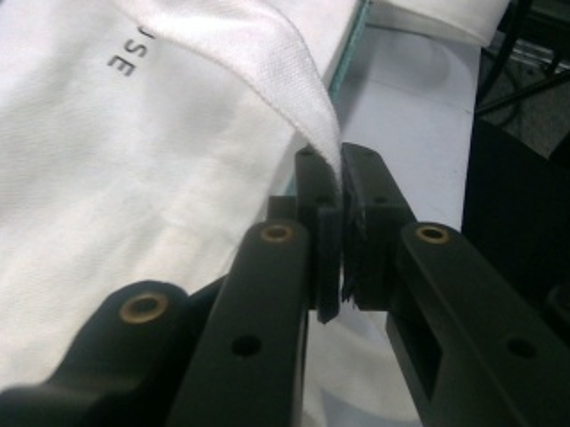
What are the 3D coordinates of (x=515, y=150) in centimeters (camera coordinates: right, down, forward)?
(20.7, -5.7, 33.4)

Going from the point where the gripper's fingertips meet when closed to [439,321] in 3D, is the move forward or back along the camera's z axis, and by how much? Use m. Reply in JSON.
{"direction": "back", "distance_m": 0.044}

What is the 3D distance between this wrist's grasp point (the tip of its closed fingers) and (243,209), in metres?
0.045

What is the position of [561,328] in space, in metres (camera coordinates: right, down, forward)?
(0.045, 0.019, 0.060)

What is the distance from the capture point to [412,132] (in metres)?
0.196

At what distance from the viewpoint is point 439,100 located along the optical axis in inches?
8.12

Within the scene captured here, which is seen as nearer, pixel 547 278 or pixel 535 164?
pixel 547 278

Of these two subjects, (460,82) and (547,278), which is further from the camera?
(547,278)

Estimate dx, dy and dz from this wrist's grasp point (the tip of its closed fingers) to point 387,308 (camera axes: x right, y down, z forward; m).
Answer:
(0.014, 0.028, -0.015)

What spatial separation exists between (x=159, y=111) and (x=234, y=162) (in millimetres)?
38

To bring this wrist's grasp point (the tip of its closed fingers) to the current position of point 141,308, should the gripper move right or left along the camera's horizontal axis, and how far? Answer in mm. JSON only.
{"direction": "left", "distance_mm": 35}

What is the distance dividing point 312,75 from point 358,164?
1.09 inches

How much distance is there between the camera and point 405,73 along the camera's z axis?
21.2 centimetres

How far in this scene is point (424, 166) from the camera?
0.615 ft

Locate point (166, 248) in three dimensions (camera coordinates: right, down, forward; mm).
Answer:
(-40, 12, 134)

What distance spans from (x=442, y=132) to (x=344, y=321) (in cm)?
11.2

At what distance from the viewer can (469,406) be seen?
0.055 metres

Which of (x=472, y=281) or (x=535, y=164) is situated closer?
(x=472, y=281)

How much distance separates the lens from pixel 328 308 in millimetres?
94

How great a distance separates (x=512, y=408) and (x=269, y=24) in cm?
9.8

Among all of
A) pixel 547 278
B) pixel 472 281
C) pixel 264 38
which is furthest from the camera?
pixel 547 278

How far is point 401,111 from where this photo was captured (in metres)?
0.201

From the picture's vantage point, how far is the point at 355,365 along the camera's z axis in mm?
147

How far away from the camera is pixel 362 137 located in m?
0.191

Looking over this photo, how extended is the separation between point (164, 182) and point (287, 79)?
0.067 metres

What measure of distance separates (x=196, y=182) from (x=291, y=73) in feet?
0.201

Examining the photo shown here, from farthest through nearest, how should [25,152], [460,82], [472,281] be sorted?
[460,82] > [25,152] > [472,281]
